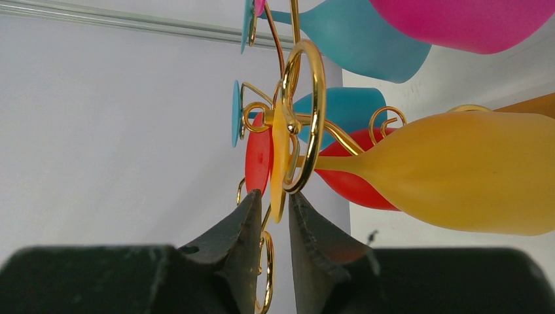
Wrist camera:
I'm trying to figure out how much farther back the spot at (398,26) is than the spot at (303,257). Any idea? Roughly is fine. 11 cm
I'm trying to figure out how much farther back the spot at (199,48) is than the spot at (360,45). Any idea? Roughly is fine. 48 cm
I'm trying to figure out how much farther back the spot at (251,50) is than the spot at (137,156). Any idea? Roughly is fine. 10 cm
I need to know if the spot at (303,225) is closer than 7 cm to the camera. No
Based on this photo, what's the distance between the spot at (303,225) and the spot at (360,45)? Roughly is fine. 21 cm
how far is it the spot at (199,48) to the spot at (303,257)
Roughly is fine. 76 cm
